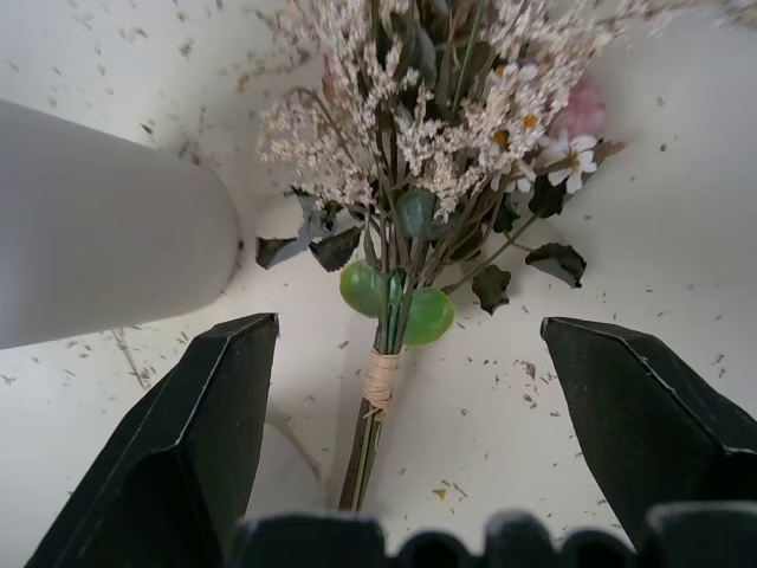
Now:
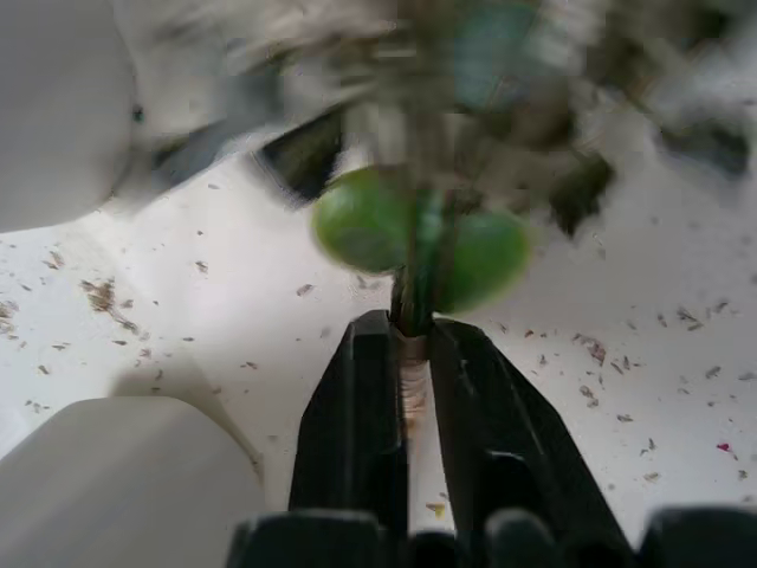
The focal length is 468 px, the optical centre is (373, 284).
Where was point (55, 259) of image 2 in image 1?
[183, 337]
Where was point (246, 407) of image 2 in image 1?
[307, 428]
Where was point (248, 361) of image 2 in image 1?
[308, 395]
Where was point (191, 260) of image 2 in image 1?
hidden
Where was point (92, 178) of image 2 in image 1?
[215, 284]
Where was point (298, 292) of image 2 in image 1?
[340, 346]
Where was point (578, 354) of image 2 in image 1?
[518, 372]
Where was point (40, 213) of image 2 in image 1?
[184, 307]
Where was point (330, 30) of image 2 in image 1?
[354, 207]
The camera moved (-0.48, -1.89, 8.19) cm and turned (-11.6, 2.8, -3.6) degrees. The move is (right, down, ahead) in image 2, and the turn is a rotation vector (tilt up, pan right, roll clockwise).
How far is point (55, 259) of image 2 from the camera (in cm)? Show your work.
In image 1: (183, 337)
Lens distortion: small
Corrected for the turn = (183, 337) rotated by (11.6, -2.8, 3.6) degrees = (156, 229)
Disparity in x = 156 − 55 = 101 px
Pixels from centre = 156 − 373 = -217 px
Depth = (focal length × move right − pixels from centre × move ahead) / disparity = (468 × (-0.48) − (-217) × 8.19) / 101 = (-224.64 − (-1777.23)) / 101 = 1552.59 / 101 = 15.4 cm
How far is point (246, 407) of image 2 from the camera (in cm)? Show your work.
In image 1: (307, 428)
Lens distortion: small
Corrected for the turn = (307, 428) rotated by (11.6, -2.8, 3.6) degrees = (281, 325)
Disparity in y = 325 − 407 = -82 px
Pixels from centre = 325 − 284 = 41 px
Depth = (focal length × move down − pixels from centre × move ahead) / disparity = (468 × (-1.89) − 41 × 8.19) / (-82) = (-884.52 − 335.79) / (-82) = -1220.31 / (-82) = 14.9 cm
